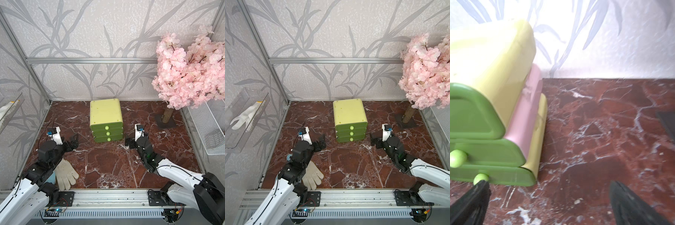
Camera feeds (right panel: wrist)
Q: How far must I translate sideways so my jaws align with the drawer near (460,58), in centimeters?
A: I'd say 11.3 centimeters left.
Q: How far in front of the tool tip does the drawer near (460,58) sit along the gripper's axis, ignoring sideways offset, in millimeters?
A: Estimated 107 millimeters.
